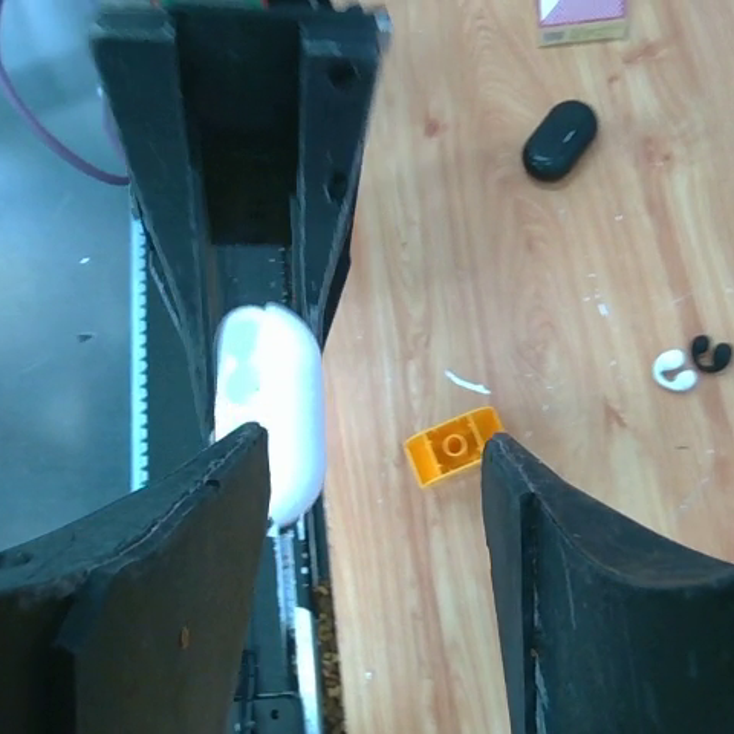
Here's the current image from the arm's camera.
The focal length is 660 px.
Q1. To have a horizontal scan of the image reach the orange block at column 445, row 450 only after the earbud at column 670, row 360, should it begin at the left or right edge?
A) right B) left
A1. A) right

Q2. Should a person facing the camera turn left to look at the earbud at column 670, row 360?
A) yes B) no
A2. A) yes

